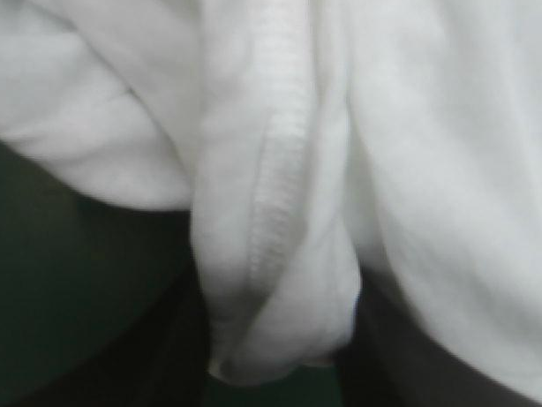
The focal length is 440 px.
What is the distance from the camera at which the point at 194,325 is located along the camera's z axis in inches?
3.82

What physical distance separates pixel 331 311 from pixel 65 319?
0.254 feet

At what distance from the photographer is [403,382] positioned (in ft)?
0.223

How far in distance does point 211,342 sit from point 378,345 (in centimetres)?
4.6

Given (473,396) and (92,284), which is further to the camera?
(92,284)

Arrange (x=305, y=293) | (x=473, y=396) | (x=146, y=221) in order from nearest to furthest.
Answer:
1. (x=473, y=396)
2. (x=305, y=293)
3. (x=146, y=221)

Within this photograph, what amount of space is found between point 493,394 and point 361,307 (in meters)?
0.032

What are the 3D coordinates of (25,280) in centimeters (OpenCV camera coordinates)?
(-6.5, 2.0, 11.9)

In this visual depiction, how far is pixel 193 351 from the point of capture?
0.098 metres

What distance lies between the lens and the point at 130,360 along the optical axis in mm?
75

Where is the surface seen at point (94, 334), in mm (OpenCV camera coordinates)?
(-50, 37, 126)

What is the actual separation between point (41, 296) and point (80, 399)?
6.8 centimetres

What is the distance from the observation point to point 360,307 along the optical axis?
9.4cm

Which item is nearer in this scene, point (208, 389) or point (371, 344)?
point (371, 344)

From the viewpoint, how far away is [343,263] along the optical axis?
0.091 meters

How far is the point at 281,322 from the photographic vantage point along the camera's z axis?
8.8 cm

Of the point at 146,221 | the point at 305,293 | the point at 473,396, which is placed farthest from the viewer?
the point at 146,221

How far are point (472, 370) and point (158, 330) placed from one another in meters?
0.055

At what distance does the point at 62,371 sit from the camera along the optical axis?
0.131 m

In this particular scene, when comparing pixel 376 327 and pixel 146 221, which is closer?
pixel 376 327

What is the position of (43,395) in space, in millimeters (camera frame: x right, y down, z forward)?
(-32, 27, 64)

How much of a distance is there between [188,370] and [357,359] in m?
0.035

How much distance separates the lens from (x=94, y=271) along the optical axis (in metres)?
0.118
